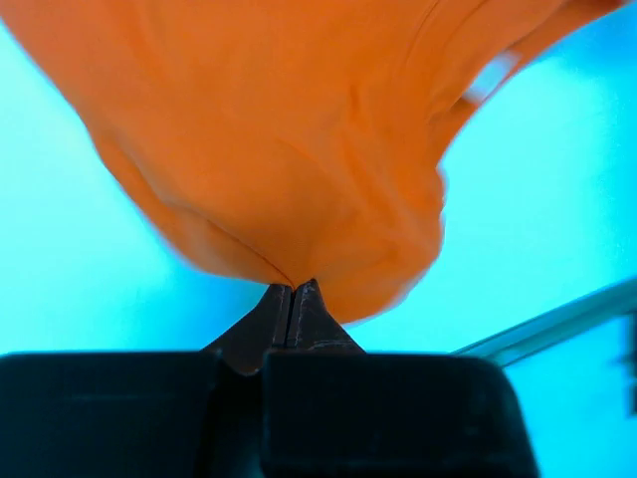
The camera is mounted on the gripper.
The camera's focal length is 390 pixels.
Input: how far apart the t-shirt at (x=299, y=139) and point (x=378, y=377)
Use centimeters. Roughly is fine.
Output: About 23 centimeters.
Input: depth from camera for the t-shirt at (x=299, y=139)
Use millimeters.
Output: About 251 millimeters.
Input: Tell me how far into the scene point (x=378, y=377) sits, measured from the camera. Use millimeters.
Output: About 33 millimeters.
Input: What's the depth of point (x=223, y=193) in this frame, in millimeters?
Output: About 241 millimeters.
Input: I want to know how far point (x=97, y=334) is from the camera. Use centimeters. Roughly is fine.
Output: About 25 centimeters.
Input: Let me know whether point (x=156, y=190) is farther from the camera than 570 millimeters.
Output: Nope.
